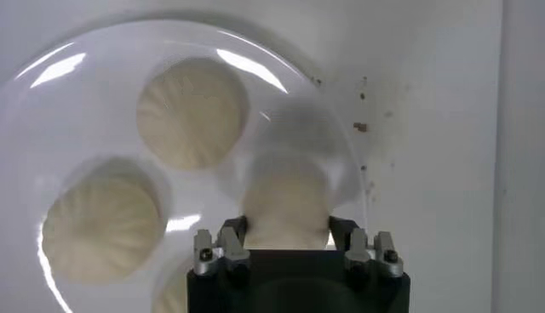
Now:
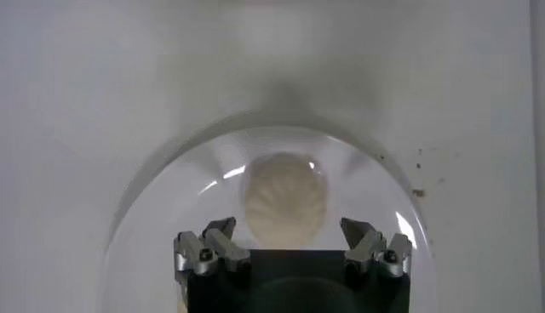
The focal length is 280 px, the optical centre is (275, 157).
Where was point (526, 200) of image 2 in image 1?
[484, 146]
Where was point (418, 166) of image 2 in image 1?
[362, 96]
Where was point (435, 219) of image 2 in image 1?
[378, 159]
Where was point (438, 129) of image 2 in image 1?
[388, 56]
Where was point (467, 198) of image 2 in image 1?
[417, 138]
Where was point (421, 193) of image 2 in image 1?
[364, 128]
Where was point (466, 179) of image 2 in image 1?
[417, 116]
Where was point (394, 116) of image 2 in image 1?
[337, 37]
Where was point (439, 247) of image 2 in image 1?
[381, 191]
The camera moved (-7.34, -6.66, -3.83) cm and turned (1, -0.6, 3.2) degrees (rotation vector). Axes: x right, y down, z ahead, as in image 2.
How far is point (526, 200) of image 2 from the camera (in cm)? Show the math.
Match in image 1: (484, 146)
Lens distortion: small
With the camera's turn undone = (484, 146) rotated by (-1, 0.6, -3.2) degrees = (488, 139)
Disparity in y = 139 - 200 = -61 px
Pixels from centre = 139 - 157 = -18 px
Depth = (focal length * move down - pixels from centre * move ahead) / disparity = (280 * (-6.66) - (-18) * (-3.83)) / (-61) = (-1864.8 - 68.94) / (-61) = -1933.74 / (-61) = 31.7 cm
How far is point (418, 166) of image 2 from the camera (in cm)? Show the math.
Match in image 1: (362, 96)
Lens distortion: small
With the camera's turn undone = (362, 96) rotated by (-1, 0.6, -3.2) degrees = (361, 96)
Disparity in y = 96 - 166 = -70 px
Pixels from centre = 96 - 157 = -61 px
Depth = (focal length * move down - pixels from centre * move ahead) / disparity = (280 * (-6.66) - (-61) * (-3.83)) / (-70) = (-1864.8 - 233.63) / (-70) = -2098.43 / (-70) = 30.0 cm
